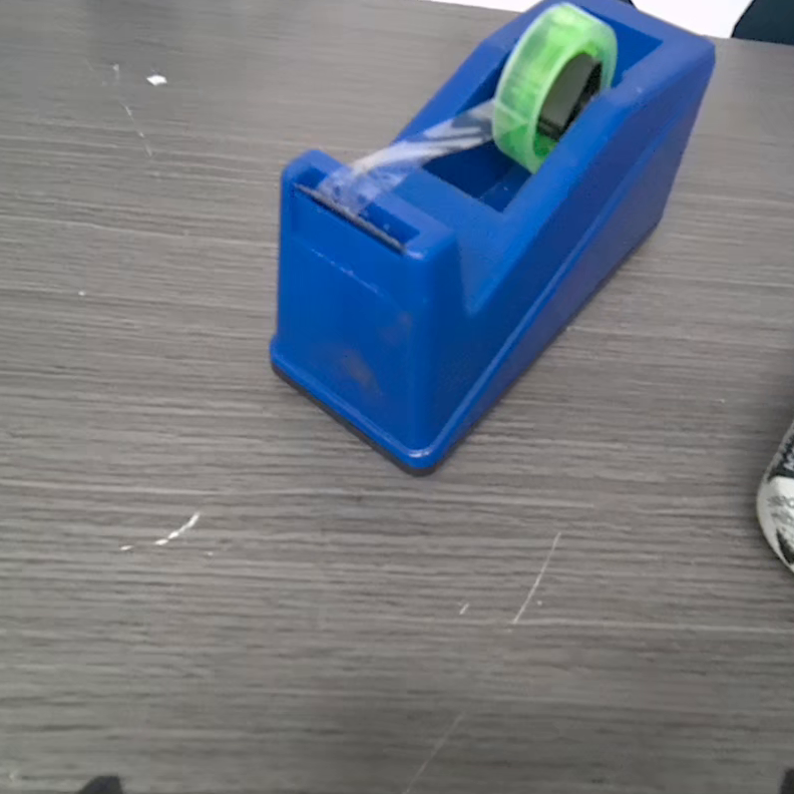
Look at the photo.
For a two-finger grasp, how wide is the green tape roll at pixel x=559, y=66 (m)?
0.025 metres
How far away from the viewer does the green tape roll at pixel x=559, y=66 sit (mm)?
188 millimetres
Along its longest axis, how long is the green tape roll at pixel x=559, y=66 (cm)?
4.5 centimetres
